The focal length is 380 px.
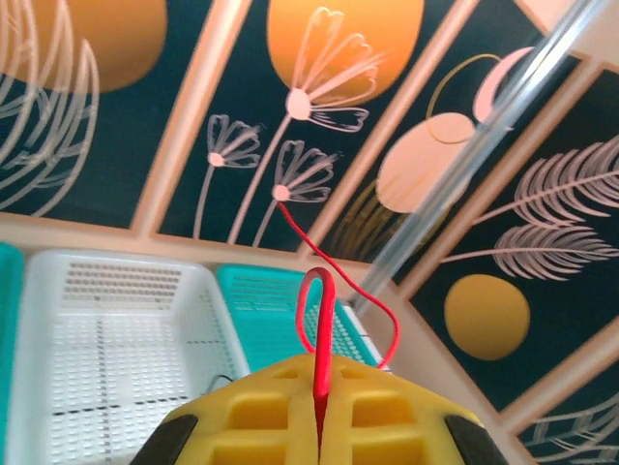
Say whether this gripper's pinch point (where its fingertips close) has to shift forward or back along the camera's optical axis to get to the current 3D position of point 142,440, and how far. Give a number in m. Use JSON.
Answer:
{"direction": "forward", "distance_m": 0.398}

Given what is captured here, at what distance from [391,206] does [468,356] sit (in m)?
0.36

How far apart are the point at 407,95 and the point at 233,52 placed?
33.2 cm

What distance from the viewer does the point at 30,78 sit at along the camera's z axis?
446mm

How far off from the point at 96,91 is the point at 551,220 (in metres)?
0.79

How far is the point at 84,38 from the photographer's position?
1.455ft

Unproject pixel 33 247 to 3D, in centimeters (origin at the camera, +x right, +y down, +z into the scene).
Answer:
(-41.1, 1.9, 56.8)

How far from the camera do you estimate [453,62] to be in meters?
0.69

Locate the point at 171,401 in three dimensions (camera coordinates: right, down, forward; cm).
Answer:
(-19.8, 24.3, 55.4)

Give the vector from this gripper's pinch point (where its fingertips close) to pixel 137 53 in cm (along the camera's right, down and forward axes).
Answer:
(-21.5, -26.1, 38.2)

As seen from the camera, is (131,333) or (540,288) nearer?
(131,333)

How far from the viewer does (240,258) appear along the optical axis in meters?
0.79

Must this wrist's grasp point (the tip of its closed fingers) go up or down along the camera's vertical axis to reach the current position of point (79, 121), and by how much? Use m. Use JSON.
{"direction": "up", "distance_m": 0.182}

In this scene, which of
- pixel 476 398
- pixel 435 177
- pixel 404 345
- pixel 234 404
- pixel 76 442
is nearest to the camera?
pixel 234 404

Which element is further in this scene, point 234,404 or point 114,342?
point 114,342

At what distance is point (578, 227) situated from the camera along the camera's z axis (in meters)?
0.69

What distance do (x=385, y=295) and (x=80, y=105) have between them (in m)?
0.79

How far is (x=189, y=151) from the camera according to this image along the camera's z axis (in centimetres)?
58.9

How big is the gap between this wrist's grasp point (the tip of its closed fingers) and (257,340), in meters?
0.67

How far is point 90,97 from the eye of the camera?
0.48 metres

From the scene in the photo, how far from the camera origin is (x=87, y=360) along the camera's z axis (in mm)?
537

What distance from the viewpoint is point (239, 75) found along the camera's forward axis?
546 millimetres

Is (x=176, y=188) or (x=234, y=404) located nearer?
(x=234, y=404)

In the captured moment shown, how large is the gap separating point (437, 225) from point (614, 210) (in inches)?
13.47

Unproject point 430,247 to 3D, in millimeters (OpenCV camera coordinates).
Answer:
(298, 31, 924)

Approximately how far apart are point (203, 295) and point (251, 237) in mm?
167

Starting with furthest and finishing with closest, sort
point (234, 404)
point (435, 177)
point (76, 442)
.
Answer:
point (435, 177), point (76, 442), point (234, 404)
